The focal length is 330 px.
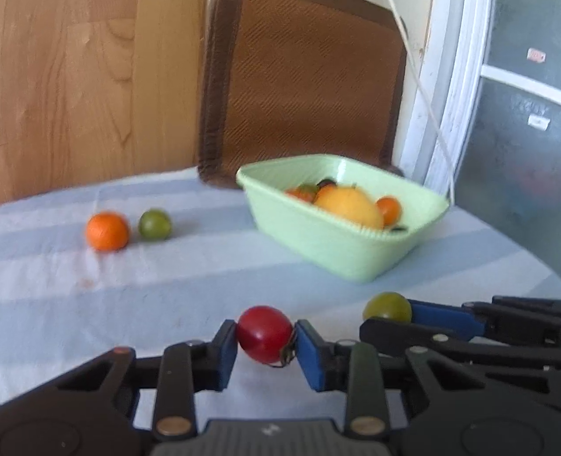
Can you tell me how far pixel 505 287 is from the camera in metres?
0.280

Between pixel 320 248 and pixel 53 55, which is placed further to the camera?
pixel 53 55

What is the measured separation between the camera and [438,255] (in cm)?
31.8

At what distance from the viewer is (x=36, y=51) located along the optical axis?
0.901ft

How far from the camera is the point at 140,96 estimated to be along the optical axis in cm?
37.6

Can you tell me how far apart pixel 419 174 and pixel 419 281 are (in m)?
0.451

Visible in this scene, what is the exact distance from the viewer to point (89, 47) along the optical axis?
310mm

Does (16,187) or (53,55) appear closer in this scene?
(53,55)

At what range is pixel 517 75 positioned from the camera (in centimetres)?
41.2

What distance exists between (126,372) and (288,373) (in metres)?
0.112

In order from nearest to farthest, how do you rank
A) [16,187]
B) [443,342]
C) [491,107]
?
[443,342] → [16,187] → [491,107]

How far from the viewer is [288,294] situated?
0.234 m

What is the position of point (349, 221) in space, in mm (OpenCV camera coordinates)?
(51, -5, 243)

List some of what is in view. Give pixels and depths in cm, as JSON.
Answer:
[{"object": "light green basket", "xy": [332, 239], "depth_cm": 24.3}, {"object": "orange fruit", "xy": [108, 231], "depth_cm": 23.9}, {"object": "pale blue striped cloth", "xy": [42, 300], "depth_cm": 18.2}, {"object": "red tomato", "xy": [264, 332], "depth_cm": 13.6}, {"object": "green fruit", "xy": [155, 224], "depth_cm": 26.4}, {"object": "wooden panel", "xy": [42, 71], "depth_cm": 29.2}]

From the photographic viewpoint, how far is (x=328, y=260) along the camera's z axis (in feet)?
0.857

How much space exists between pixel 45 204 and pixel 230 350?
13.53 inches

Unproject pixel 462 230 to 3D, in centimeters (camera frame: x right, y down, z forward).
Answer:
(24.6, 0.0, 39.5)

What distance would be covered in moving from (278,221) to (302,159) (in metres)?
0.124
